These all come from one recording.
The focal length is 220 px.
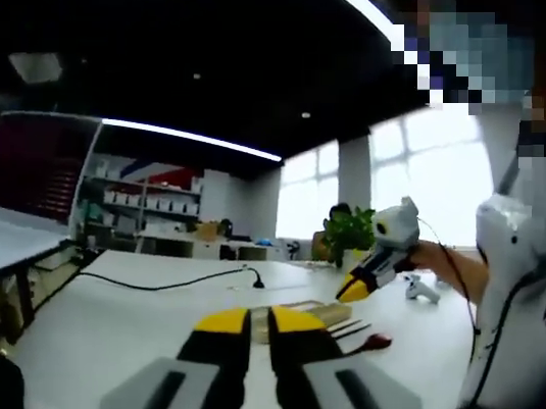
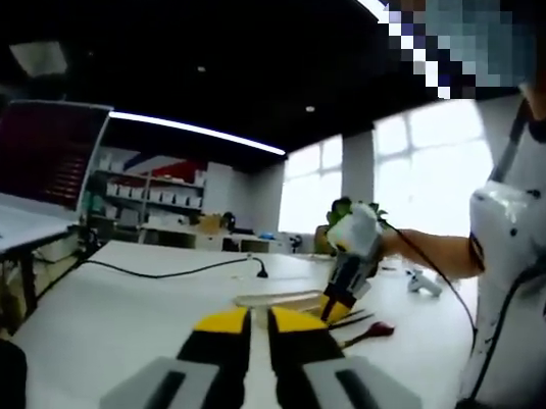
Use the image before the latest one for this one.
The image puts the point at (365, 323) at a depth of 35.4 centimeters.
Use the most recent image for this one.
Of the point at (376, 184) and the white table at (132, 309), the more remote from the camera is the point at (376, 184).
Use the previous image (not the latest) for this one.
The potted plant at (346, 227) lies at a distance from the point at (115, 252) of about 120.1 centimeters.
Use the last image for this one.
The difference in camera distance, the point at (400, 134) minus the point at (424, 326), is 222.9 centimeters.
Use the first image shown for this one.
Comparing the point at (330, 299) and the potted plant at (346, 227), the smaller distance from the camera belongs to the point at (330, 299).
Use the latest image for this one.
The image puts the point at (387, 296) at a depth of 48.5 centimeters.
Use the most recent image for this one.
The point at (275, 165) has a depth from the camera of 511.3 centimeters.
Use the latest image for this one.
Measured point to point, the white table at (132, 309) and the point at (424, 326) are 50.4 centimeters apart.
